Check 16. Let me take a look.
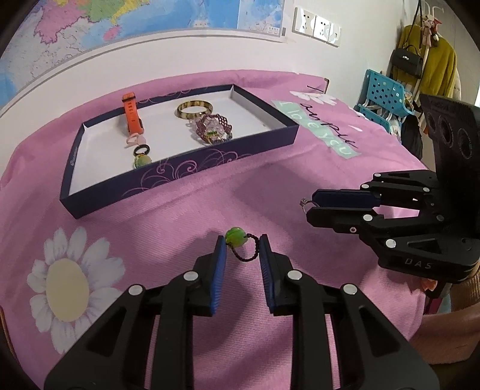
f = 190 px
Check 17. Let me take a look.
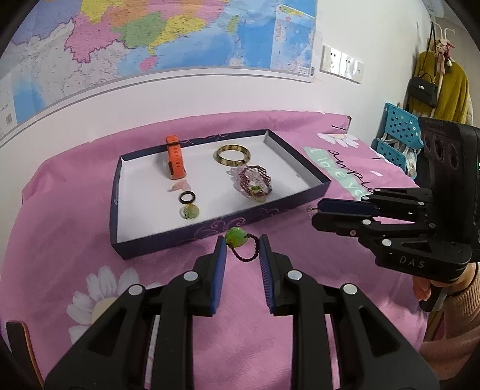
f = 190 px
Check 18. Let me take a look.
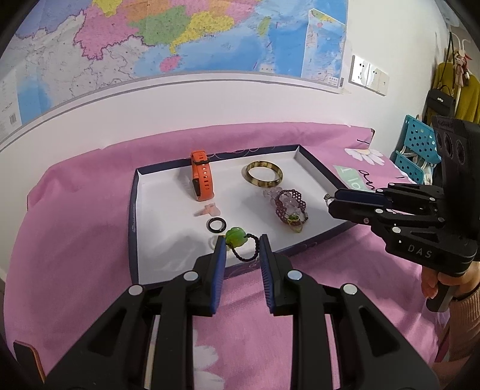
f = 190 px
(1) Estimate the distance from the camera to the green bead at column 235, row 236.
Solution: Approximately 12.3 cm
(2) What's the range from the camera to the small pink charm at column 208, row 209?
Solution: Approximately 23.6 cm
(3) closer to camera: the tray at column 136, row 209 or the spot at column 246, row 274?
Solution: The spot at column 246, row 274
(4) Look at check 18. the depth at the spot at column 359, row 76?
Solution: Approximately 37.6 cm
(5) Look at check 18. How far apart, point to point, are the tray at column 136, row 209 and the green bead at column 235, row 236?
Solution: Approximately 15.5 cm
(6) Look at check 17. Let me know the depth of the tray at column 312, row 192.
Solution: Approximately 24.5 cm
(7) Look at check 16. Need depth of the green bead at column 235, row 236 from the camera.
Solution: Approximately 12.3 cm
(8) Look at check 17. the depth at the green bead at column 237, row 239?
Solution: Approximately 12.3 cm
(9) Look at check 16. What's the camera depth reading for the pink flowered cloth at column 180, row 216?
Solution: Approximately 15.7 cm
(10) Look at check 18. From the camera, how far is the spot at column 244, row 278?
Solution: Approximately 17.5 cm
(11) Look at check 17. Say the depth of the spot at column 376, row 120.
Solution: Approximately 70.6 cm
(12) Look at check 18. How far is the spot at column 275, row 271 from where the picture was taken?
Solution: Approximately 8.3 cm
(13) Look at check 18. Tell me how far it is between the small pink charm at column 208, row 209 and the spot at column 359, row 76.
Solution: Approximately 55.0 cm
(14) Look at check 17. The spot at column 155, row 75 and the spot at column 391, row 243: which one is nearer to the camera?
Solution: The spot at column 391, row 243
